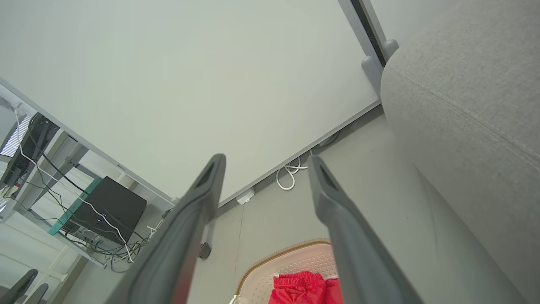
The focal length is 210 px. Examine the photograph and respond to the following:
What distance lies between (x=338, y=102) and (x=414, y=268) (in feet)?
1.737

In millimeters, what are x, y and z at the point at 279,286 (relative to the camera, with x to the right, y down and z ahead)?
(28, 322, 482)

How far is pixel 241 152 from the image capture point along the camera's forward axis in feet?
2.730

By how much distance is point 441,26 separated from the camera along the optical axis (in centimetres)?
31.6

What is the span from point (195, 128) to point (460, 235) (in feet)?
2.632

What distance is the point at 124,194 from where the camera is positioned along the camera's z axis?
194.4 cm

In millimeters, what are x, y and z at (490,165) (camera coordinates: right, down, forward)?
(220, 16, 192)

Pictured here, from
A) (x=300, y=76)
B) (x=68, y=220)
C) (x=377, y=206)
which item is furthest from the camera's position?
(x=68, y=220)

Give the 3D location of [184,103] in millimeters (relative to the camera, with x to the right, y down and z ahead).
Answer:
(-287, -159, 707)

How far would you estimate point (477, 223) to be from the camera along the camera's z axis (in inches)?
10.17

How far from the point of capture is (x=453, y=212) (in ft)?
1.456

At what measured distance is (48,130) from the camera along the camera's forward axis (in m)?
0.863

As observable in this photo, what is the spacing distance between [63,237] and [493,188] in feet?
7.177

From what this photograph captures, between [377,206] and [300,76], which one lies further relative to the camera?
[300,76]

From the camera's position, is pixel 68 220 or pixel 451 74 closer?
pixel 451 74

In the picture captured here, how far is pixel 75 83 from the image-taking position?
2.129 ft

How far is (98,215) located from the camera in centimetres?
155.4

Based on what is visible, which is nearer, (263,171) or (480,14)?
(480,14)

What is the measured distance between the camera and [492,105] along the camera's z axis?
0.195 meters

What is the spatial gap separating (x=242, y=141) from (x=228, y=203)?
44.1cm

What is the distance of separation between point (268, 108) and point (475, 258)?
0.647m

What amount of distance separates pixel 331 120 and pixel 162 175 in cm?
73.1

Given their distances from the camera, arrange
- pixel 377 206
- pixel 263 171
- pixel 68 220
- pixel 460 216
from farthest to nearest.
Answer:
pixel 68 220 → pixel 263 171 → pixel 377 206 → pixel 460 216
